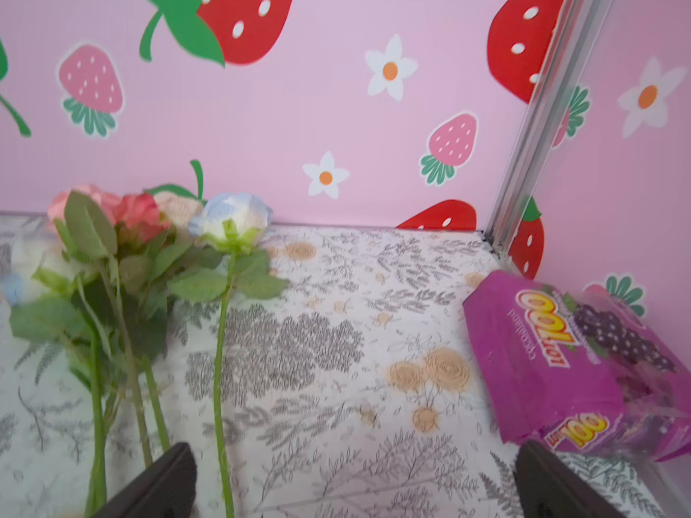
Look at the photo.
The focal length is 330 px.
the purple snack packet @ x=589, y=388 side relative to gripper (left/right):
Right.
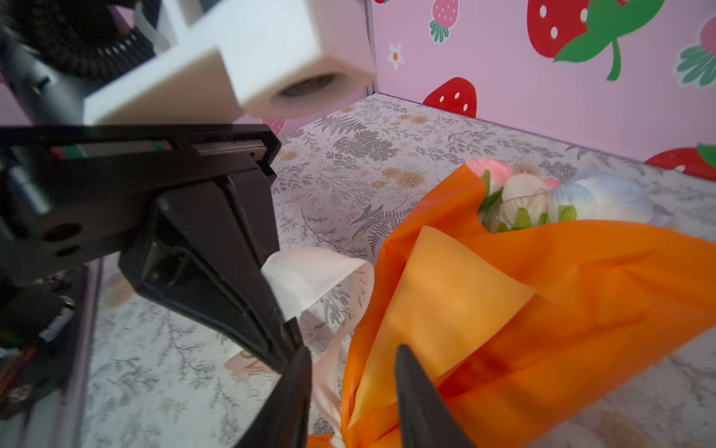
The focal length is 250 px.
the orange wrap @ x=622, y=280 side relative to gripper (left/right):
Right.
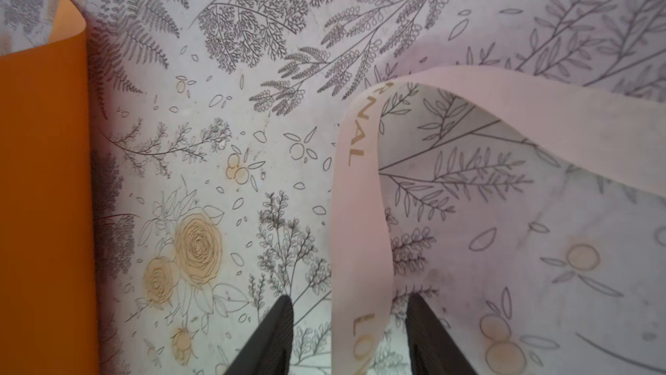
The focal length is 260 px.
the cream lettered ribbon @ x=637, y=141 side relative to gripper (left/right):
Right.
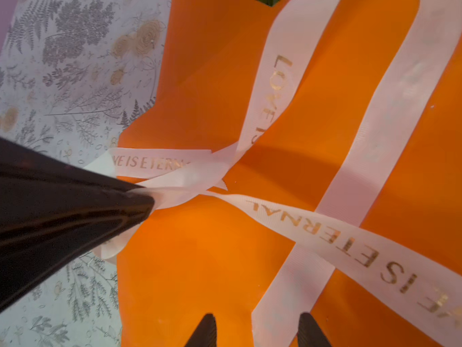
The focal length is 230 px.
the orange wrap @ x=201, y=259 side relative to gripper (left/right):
Left.
